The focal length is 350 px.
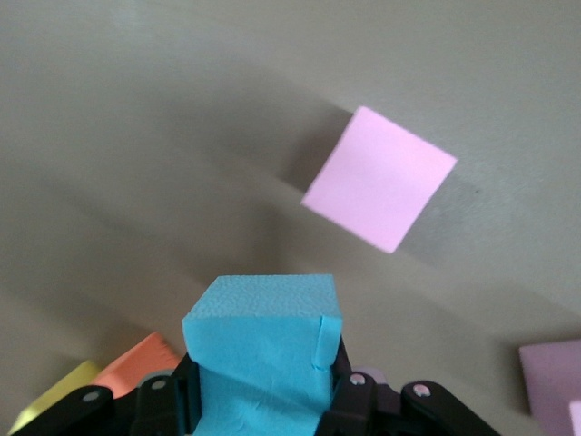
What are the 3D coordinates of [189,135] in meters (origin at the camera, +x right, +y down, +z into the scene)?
(-0.078, -0.063, 0.263)

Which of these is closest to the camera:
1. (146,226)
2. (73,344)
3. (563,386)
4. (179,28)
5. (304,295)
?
(304,295)

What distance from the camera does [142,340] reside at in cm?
29.0

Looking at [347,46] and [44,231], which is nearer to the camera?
[347,46]

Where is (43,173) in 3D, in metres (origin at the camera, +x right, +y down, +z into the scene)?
(-0.208, -0.039, 0.289)

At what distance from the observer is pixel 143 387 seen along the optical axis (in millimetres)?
112

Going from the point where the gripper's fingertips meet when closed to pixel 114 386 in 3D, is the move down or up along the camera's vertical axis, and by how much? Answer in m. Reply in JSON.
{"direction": "down", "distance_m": 0.058}

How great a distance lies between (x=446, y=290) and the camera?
0.834 feet

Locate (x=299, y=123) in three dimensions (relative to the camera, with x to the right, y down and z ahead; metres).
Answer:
(0.005, -0.068, 0.249)

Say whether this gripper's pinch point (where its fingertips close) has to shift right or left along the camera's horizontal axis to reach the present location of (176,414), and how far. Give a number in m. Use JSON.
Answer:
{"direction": "left", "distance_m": 0.020}

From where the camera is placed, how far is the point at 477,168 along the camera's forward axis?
0.773 feet

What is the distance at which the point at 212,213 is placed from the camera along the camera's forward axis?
27.2cm

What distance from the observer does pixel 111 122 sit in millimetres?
271

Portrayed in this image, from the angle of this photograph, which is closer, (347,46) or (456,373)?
(347,46)

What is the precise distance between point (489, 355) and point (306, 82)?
0.239m

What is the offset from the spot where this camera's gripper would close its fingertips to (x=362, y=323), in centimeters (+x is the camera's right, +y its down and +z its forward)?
(6.4, 2.0, 10.5)

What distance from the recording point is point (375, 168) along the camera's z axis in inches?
7.44

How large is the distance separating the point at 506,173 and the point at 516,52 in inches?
2.98

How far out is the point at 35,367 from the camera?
1.082 feet

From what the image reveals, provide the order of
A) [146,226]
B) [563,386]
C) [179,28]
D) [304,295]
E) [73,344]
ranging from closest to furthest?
1. [304,295]
2. [563,386]
3. [179,28]
4. [146,226]
5. [73,344]

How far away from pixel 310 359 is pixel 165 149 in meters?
0.206

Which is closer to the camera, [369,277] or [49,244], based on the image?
[369,277]

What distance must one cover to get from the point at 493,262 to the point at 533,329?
0.058 m

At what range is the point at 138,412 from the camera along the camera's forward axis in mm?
95

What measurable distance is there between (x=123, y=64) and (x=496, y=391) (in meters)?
0.373

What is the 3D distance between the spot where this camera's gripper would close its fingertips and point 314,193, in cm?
8.5

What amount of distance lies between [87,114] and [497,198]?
1.016ft
